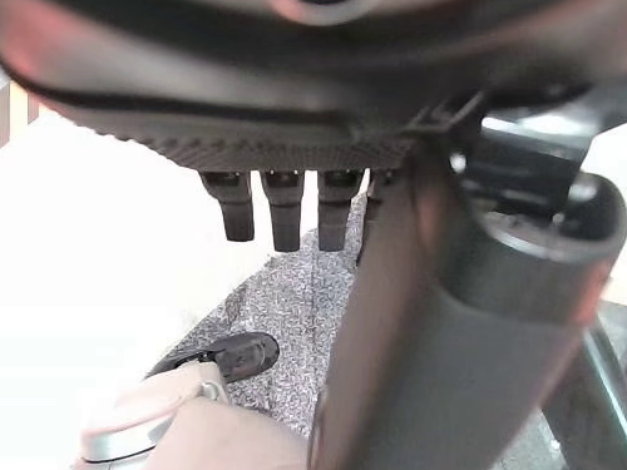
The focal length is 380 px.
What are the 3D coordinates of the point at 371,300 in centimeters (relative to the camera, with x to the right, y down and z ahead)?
(1.0, 1.2, 6.6)

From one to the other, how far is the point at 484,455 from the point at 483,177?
2.00 inches

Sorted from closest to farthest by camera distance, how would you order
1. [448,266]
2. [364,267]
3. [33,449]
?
[448,266], [364,267], [33,449]

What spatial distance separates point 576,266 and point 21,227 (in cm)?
70.0

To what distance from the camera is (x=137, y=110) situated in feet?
0.189

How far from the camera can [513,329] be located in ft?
0.172

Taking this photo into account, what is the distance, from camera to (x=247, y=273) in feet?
2.064

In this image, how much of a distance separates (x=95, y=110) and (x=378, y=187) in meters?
0.069

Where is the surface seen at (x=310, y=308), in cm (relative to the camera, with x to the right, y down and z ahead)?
(-0.6, 12.7, 63.8)

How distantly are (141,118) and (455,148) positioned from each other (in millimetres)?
47

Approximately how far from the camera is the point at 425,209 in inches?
2.19

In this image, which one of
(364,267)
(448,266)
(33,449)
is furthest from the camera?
(33,449)

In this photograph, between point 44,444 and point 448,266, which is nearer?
point 448,266

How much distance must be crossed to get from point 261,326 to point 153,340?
0.538 ft

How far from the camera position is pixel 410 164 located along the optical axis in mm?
63

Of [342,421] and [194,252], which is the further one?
[194,252]

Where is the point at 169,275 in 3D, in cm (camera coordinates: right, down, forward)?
(-22.8, 6.4, 59.8)

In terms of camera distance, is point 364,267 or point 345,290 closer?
point 364,267

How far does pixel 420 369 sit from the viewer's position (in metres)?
0.058

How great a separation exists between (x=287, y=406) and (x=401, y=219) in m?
0.597

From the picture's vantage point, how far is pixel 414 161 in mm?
62

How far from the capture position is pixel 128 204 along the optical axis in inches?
24.09

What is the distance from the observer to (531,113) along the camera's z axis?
0.172 ft
